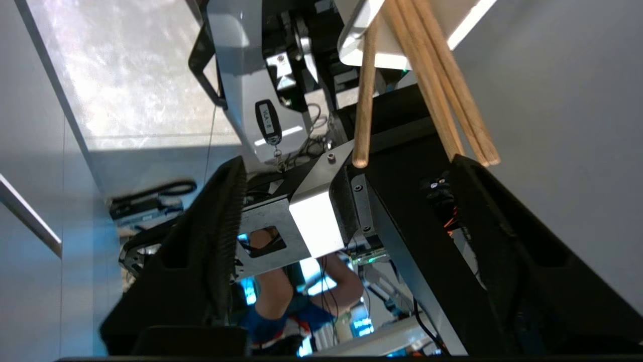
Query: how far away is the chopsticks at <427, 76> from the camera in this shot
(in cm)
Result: 18.1
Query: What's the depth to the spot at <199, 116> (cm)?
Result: 106.3
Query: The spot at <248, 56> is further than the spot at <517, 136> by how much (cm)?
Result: 37.6
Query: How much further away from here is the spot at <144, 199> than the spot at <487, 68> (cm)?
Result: 118.4
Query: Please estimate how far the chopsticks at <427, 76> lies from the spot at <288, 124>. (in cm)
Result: 61.6
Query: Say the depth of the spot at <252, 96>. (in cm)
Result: 66.2
